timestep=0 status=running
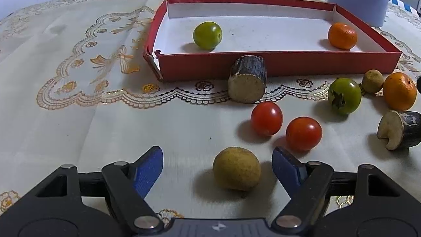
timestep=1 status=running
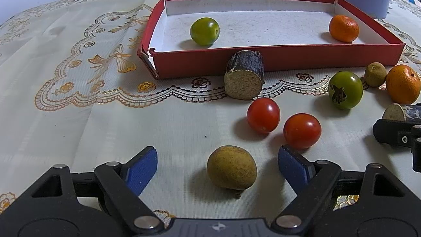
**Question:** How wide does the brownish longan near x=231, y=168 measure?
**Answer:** Probably around 3.0 centimeters.

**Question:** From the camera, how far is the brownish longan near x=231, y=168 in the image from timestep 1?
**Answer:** Roughly 13.2 centimeters.

